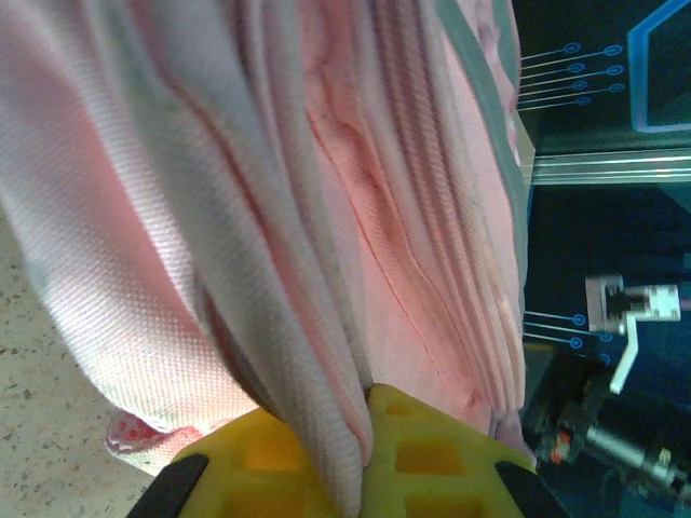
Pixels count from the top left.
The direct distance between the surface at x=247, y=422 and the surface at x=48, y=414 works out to 13 cm.
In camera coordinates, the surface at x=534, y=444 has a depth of 29 cm.
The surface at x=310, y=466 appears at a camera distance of 6 cm.
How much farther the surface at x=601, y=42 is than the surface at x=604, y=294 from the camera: 17 cm.
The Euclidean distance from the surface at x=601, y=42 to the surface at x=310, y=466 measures 56 cm.
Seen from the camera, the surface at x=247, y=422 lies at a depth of 7 cm.
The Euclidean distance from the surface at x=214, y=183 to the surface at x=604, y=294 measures 31 cm.
